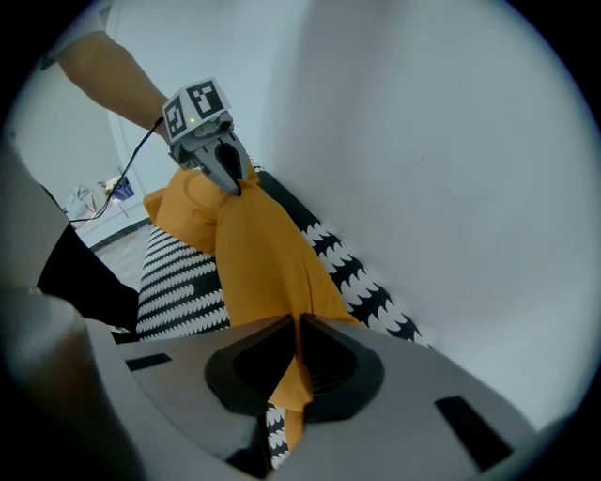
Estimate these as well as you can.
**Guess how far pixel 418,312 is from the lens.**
Roughly 16.4 cm.

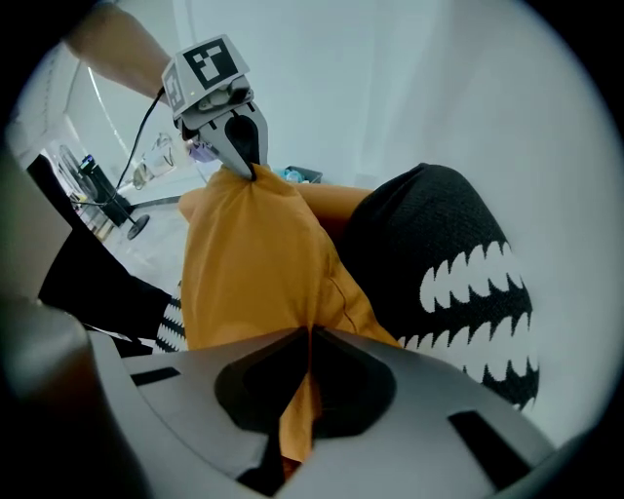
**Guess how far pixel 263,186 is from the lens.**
Roughly 18.0 cm.

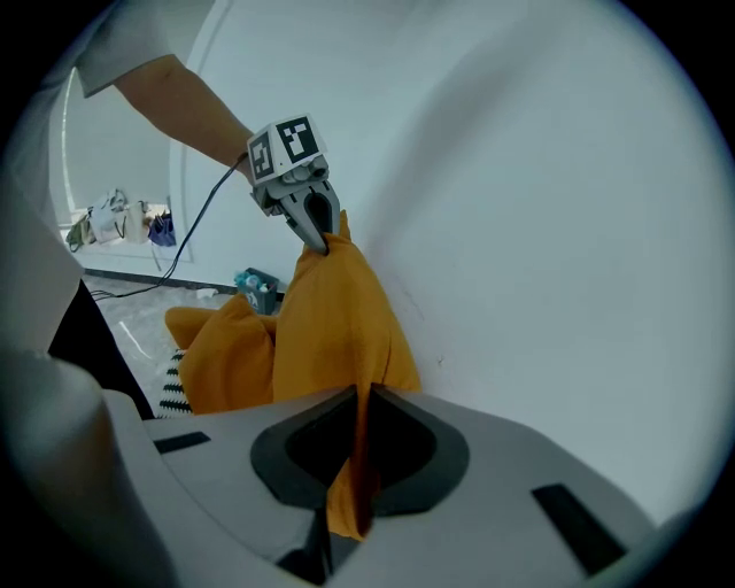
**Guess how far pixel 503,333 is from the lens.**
Roughly 15.0 cm.

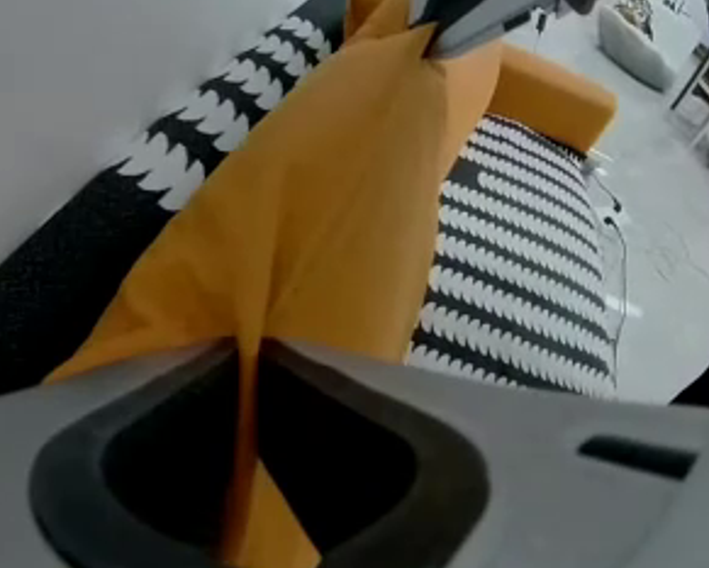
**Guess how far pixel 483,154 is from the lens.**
Roughly 75.6 cm.

